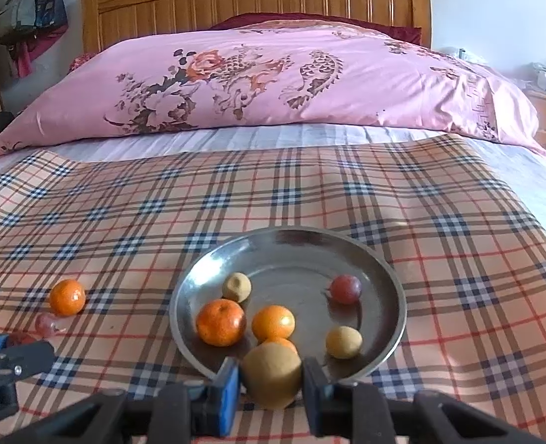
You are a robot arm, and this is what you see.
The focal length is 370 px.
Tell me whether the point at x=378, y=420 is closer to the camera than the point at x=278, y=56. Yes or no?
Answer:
yes
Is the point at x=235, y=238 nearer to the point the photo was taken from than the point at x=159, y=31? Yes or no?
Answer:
yes
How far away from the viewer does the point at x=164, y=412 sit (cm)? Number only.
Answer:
7.1
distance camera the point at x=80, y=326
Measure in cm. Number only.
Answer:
33.6
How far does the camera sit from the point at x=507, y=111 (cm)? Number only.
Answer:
91.0
